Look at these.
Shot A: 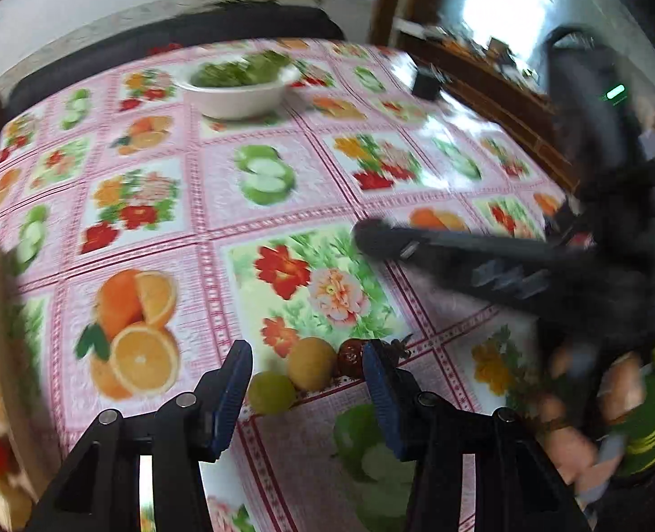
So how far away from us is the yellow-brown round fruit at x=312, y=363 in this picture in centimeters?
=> 12.7
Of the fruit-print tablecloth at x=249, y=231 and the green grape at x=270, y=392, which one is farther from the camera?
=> fruit-print tablecloth
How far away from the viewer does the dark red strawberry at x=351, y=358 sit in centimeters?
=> 13.7
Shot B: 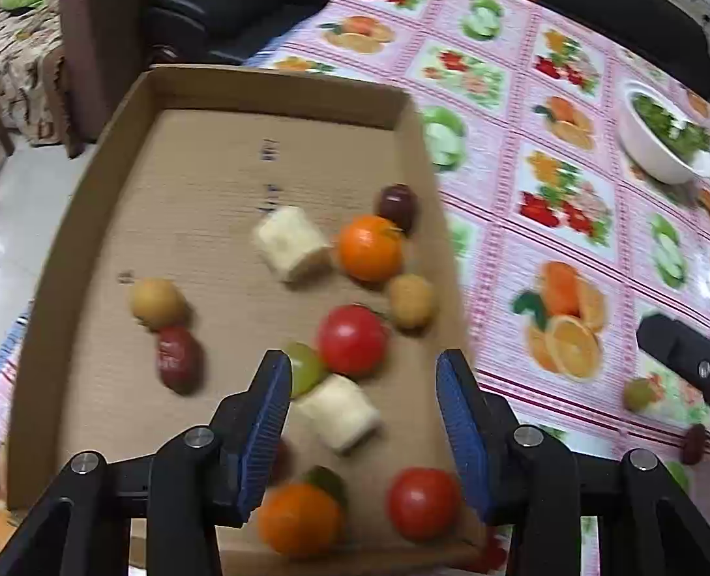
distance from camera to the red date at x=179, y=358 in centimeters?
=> 17.1
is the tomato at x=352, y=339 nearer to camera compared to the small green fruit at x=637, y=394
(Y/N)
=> Y
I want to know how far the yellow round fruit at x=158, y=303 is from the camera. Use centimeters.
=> 17.6
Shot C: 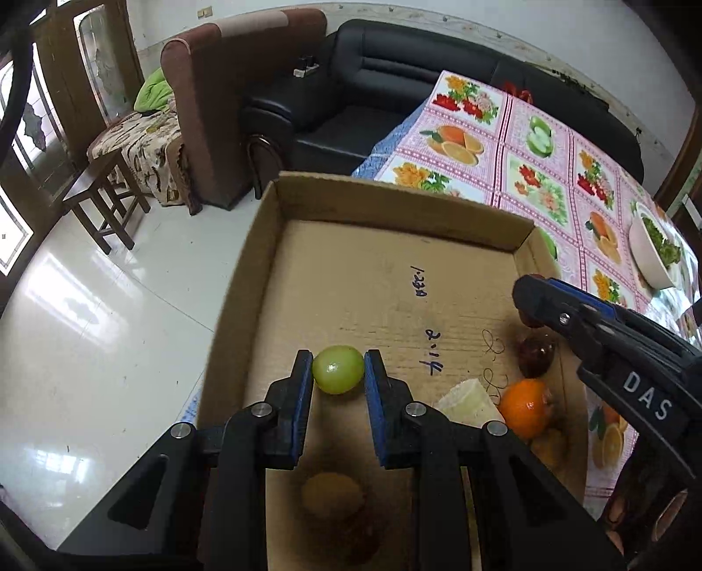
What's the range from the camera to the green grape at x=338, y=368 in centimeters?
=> 12.0
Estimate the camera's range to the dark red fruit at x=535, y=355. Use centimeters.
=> 13.3
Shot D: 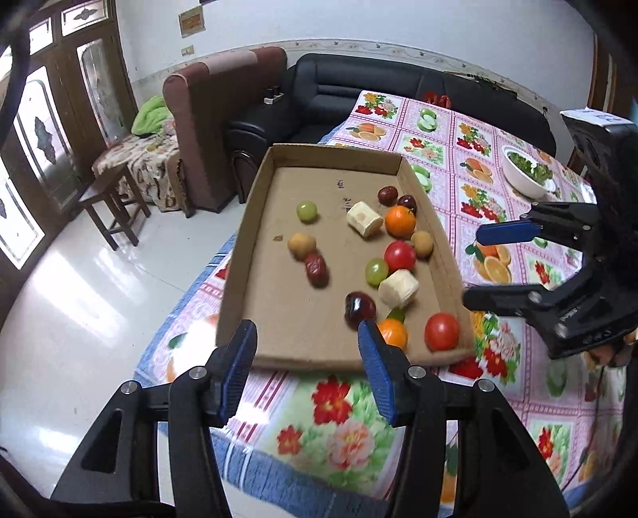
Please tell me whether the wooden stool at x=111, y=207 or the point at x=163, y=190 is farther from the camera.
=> point at x=163, y=190
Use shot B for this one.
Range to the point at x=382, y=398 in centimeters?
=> 19.8
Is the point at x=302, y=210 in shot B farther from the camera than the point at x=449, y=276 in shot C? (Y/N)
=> Y
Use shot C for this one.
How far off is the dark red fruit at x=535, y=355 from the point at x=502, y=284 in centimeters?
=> 6.4
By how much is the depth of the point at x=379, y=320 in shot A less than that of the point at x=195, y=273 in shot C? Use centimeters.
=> 93.5
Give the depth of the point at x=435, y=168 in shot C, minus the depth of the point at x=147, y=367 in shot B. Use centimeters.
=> 6.3
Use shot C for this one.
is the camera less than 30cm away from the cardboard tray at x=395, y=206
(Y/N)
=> Y
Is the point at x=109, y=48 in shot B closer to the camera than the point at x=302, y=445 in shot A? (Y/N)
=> N
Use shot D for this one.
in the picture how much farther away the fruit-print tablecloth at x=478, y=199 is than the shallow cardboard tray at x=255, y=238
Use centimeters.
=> 6.5
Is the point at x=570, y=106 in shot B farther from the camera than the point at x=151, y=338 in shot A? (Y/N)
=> Y
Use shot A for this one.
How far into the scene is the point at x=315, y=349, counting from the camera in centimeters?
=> 13.2
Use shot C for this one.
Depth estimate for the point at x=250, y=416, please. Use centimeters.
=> 7.5
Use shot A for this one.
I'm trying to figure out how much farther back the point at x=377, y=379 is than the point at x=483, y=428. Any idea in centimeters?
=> 3.1
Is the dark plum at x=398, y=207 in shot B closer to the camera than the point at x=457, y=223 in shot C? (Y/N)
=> N
